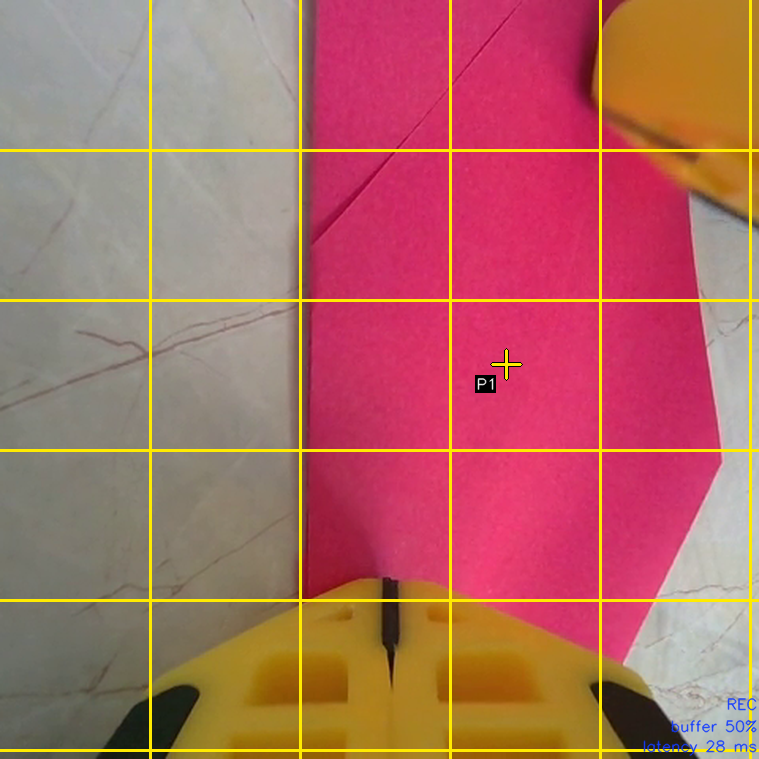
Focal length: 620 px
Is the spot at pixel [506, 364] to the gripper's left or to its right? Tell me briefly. Right, as far as I can tell.
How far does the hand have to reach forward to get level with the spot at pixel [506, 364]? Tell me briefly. The spot at pixel [506, 364]: 27 millimetres.
